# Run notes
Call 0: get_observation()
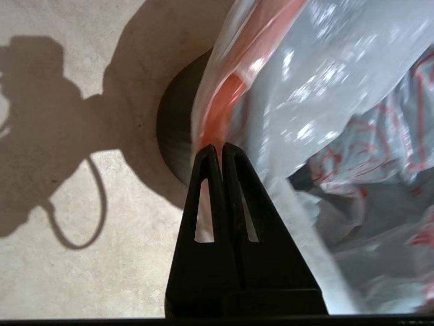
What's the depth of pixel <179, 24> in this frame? About 38.3 centimetres.
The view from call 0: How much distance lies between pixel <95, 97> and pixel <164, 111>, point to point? It's about 8.8 centimetres.
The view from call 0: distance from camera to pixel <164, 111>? Approximately 38.2 centimetres.
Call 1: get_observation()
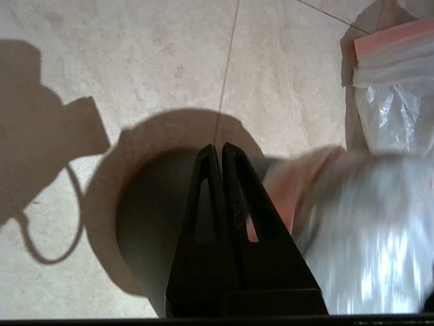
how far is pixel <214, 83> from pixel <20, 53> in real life Just about 24.6 centimetres.
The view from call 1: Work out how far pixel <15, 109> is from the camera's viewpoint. The camera is 31.4 centimetres from pixel <15, 109>.
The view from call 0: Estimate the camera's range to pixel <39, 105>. I'd estimate 33.0 centimetres.
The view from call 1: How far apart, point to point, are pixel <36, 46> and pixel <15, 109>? Looks like 7.5 centimetres.
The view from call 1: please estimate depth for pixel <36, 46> It's roughly 31.6 centimetres from the lens.
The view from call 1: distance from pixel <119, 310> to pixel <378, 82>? That's roughly 53.9 centimetres.
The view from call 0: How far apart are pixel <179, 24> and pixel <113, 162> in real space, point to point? Best guess: 19.9 centimetres.
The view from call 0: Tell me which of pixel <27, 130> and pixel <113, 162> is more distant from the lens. pixel <113, 162>
